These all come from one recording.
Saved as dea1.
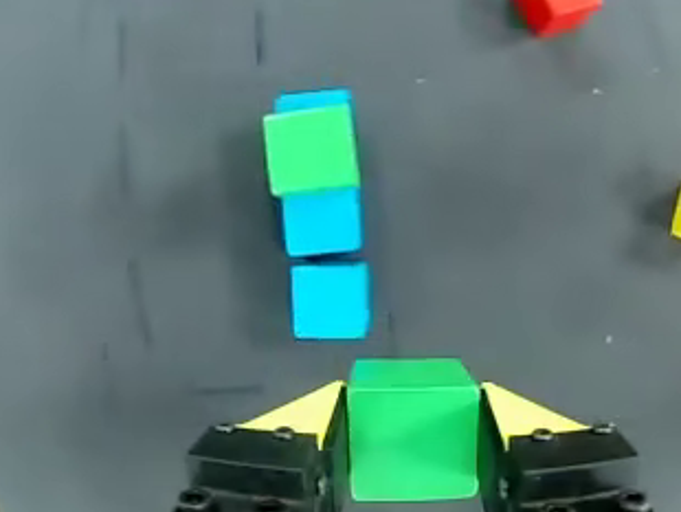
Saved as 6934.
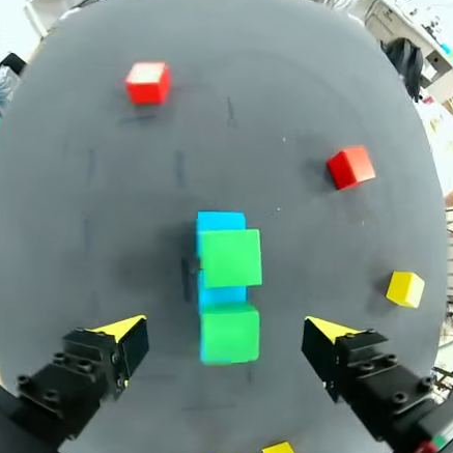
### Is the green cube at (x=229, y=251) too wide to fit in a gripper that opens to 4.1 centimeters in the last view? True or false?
false

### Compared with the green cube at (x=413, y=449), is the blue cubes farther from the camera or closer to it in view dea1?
farther

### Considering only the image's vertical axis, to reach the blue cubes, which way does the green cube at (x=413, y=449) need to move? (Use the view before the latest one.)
up

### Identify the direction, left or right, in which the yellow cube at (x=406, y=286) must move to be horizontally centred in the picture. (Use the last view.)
left

